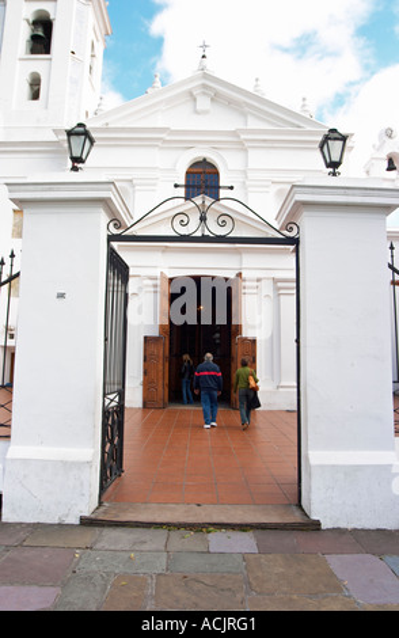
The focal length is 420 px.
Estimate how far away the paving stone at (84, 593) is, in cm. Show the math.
Opposite edges: (56, 608), (112, 574)
True size ~ 44.2 cm
Apparent size = sqrt((112 - 56)**2 + (608 - 574)**2) = 66 px
Depth = focal length * true size / apparent size = 420 * 44.2 / 66 = 281.3 cm
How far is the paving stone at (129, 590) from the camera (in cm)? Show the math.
Opposite edges: (102, 609), (149, 577)
True size ~ 38.3 cm
Apparent size = sqrt((149 - 102)**2 + (609 - 577)**2) = 57 px
Depth = focal length * true size / apparent size = 420 * 38.3 / 57 = 282.2 cm
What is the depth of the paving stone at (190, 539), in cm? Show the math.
Opposite edges: (167, 541), (208, 542)
True size ~ 35.4 cm
Apparent size = sqrt((208 - 167)**2 + (542 - 541)**2) = 41 px
Depth = focal length * true size / apparent size = 420 * 35.4 / 41 = 362.6 cm
